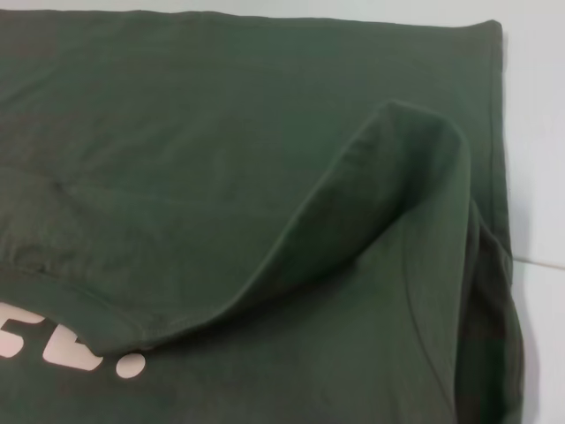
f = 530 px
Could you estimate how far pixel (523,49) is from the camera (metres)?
0.442 metres or so.

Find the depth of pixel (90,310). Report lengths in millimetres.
About 281 millimetres from the camera.

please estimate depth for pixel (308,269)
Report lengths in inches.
Depth: 10.3 inches.

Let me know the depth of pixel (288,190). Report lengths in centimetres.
I'd say 33.8 centimetres.

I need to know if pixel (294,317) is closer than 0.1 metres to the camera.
No

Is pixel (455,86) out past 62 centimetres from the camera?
No

